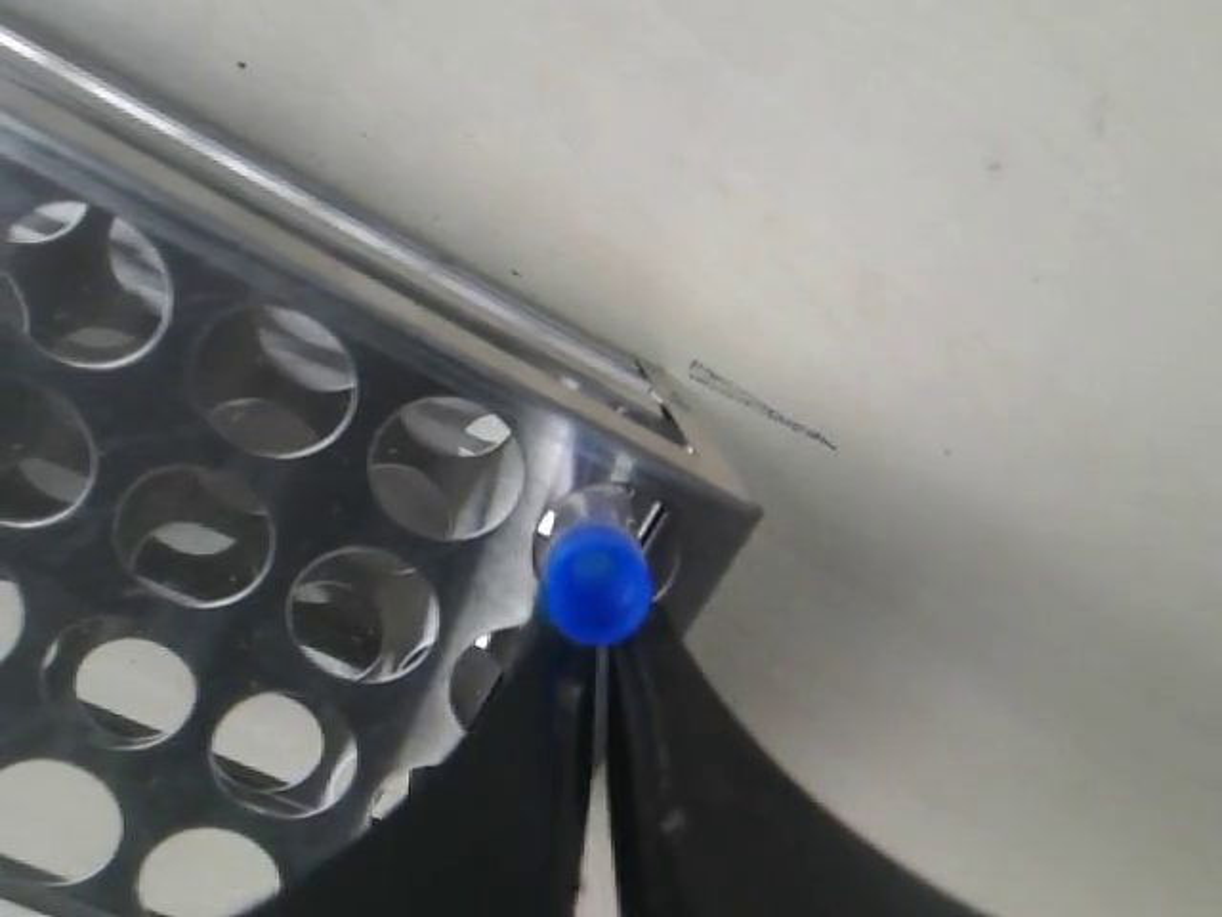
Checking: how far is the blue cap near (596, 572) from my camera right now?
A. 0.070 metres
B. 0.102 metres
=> B
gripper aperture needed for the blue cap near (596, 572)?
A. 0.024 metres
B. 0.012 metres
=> B
